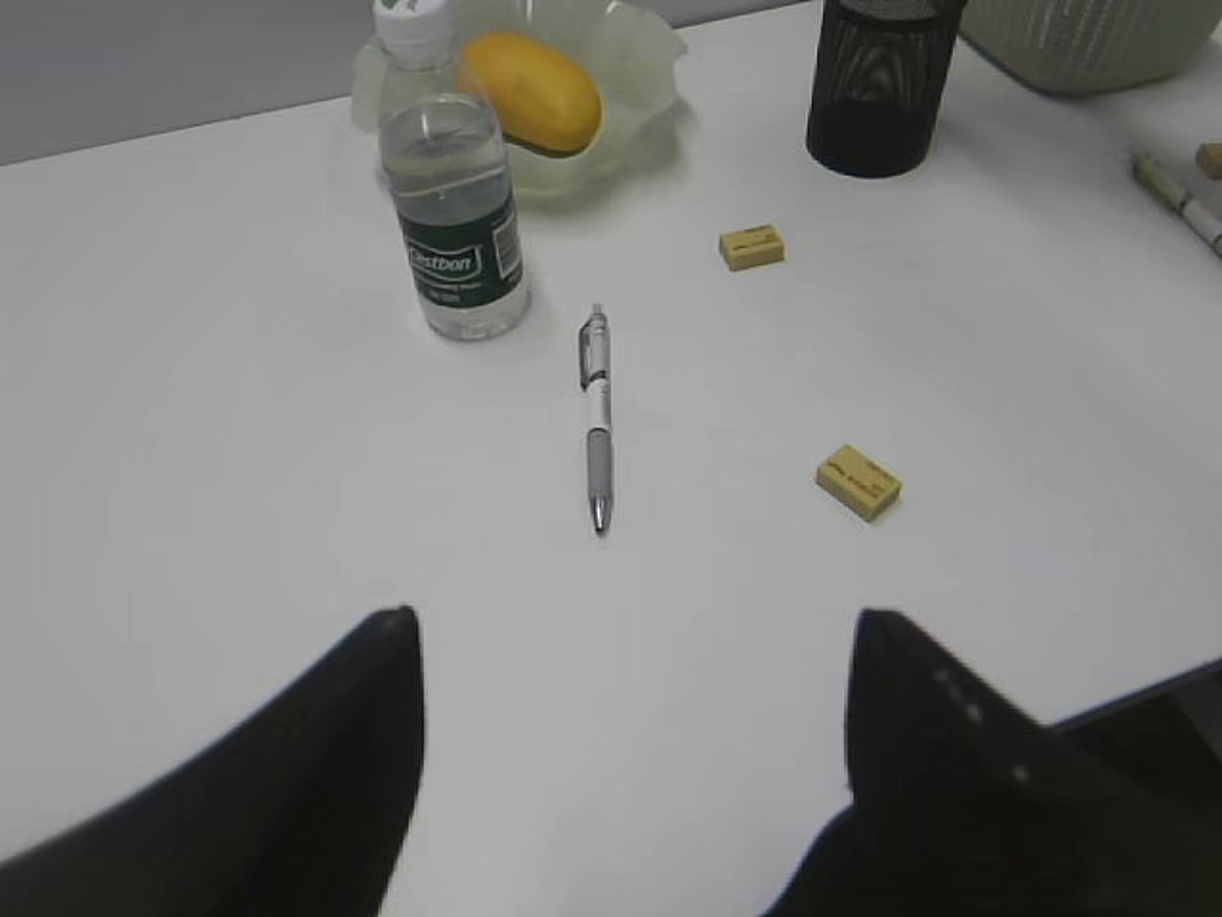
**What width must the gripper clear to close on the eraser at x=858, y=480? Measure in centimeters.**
2.3cm

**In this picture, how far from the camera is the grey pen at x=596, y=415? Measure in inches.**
18.1in

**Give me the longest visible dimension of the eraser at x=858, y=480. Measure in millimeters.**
35mm

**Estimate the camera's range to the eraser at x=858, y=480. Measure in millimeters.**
423mm

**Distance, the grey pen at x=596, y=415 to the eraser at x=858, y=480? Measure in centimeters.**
12.7cm

